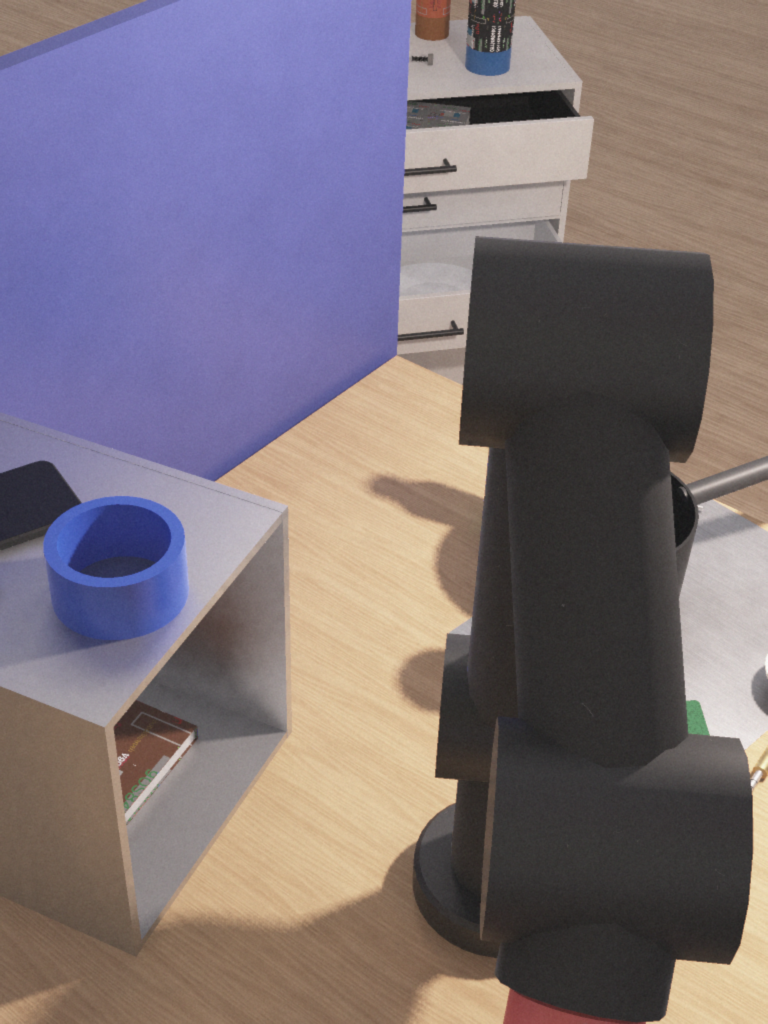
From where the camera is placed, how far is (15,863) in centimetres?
107.4

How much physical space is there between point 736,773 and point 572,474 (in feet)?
0.48

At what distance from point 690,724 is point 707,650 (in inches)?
5.54

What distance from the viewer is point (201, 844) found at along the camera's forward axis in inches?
45.13

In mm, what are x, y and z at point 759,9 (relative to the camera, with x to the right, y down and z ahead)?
(1127, -1508, 4394)

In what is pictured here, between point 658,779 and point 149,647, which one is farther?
point 149,647

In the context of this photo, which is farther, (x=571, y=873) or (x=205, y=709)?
(x=205, y=709)

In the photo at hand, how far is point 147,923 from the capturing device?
1.09 m

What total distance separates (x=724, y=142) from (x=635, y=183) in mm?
348

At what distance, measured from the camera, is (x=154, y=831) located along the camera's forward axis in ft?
3.79

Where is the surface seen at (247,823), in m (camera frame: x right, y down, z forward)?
(-0.109, 0.250, 1.174)

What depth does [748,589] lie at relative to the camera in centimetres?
140.6

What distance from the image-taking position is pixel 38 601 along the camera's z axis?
1.00m

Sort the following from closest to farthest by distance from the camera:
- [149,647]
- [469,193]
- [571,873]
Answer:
[571,873] → [149,647] → [469,193]

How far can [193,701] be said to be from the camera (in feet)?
4.14

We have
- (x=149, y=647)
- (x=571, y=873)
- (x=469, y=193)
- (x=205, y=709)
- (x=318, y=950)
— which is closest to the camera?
(x=571, y=873)

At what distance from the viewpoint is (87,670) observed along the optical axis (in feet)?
3.14

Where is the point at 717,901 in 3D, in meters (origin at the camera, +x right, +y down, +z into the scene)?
(0.139, 0.162, 0.608)

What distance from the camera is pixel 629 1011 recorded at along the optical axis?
2.028 feet

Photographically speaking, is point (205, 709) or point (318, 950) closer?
point (318, 950)

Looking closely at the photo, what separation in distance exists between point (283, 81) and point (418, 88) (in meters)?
1.10

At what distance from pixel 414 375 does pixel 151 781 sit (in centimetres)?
65.9

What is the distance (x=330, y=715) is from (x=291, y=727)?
39 millimetres
